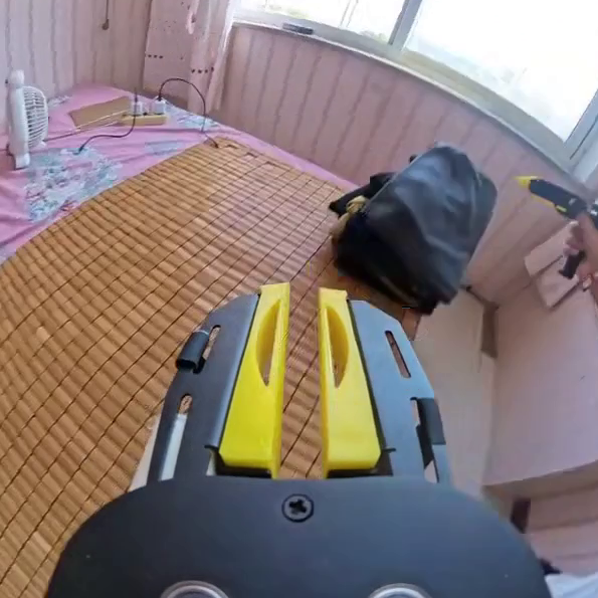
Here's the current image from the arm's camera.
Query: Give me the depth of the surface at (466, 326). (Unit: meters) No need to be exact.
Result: 1.21 meters
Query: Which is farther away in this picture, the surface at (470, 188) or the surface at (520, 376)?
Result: the surface at (520, 376)
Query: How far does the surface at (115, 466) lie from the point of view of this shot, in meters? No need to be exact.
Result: 0.28 meters
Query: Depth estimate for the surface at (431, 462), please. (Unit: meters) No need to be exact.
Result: 0.06 meters
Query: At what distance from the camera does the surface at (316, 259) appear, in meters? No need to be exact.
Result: 0.56 meters
